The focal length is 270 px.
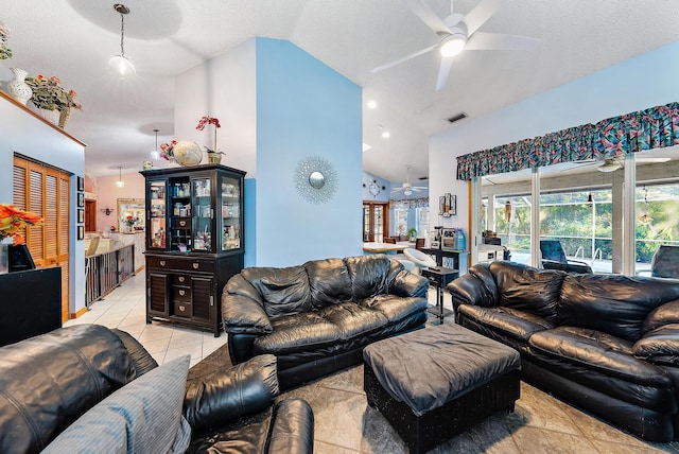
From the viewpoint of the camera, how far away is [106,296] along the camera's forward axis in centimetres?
469

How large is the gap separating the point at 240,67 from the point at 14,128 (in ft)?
7.57

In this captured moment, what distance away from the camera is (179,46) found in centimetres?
340

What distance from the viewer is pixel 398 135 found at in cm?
632

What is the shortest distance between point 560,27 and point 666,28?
0.91 metres

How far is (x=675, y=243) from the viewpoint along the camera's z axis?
3.11 meters

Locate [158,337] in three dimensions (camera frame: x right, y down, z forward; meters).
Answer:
(-2.07, 1.27, 3.10)

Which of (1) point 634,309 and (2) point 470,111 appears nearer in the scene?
(1) point 634,309

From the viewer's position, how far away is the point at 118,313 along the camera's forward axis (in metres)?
3.86

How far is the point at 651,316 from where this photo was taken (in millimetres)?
2084

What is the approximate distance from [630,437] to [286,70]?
4710 mm

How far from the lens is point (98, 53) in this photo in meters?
3.29

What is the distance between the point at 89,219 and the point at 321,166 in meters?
8.80

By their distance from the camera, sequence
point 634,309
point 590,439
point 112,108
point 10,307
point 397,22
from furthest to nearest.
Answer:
1. point 112,108
2. point 397,22
3. point 634,309
4. point 590,439
5. point 10,307

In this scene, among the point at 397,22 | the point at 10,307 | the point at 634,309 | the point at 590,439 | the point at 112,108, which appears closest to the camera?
the point at 10,307

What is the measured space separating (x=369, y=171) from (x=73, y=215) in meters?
7.86

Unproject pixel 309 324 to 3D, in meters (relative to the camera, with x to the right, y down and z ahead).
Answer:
(-0.26, 0.84, 2.36)

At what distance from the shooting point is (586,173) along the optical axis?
4.04 m

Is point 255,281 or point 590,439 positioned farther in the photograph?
point 255,281

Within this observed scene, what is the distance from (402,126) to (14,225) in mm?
5784

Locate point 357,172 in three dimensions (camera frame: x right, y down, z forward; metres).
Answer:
(0.29, -0.90, 4.49)

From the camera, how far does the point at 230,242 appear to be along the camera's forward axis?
11.1 feet

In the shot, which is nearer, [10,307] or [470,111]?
[10,307]
